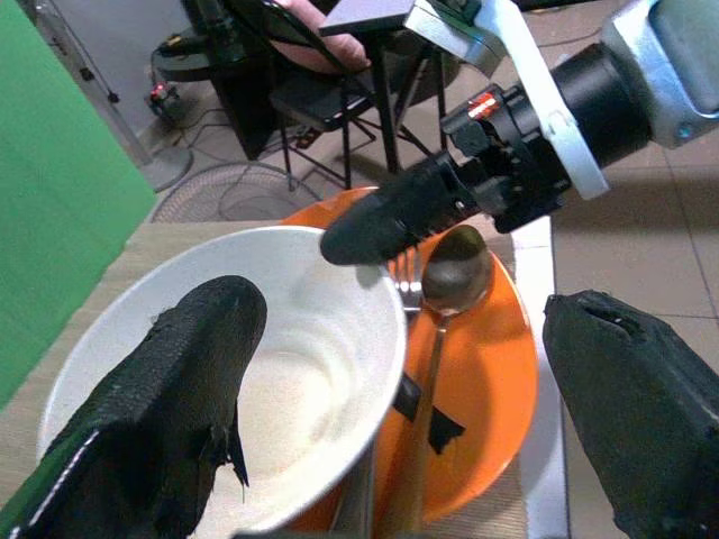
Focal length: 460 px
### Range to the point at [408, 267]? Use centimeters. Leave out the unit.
27.0

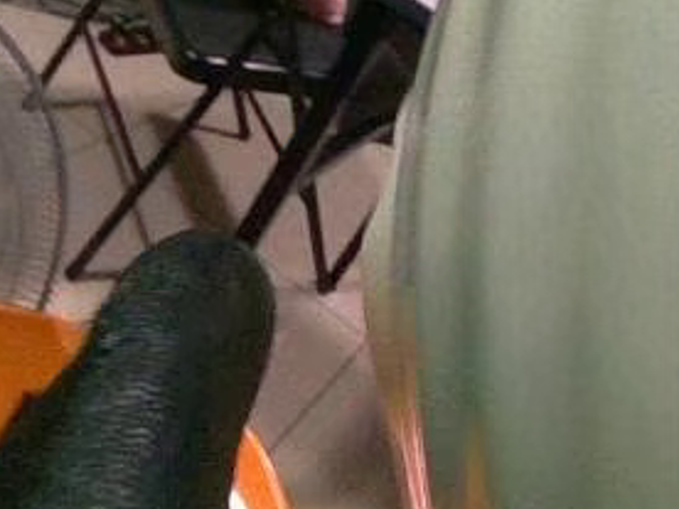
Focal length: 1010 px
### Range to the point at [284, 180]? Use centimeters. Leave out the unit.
81.7

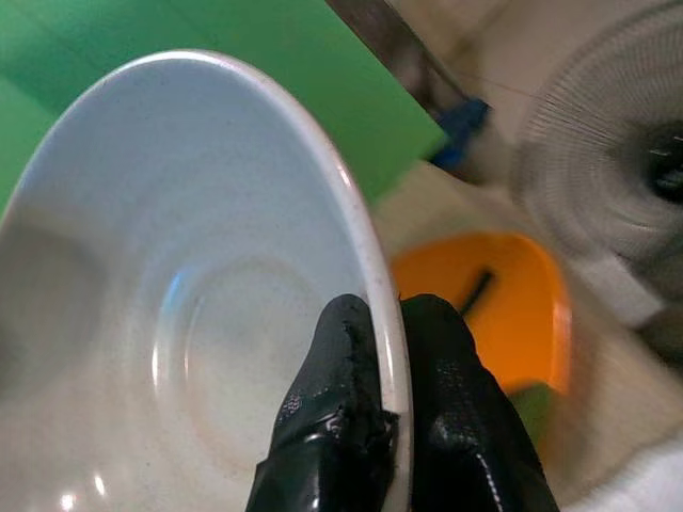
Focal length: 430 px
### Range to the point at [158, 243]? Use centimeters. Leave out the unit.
15.1

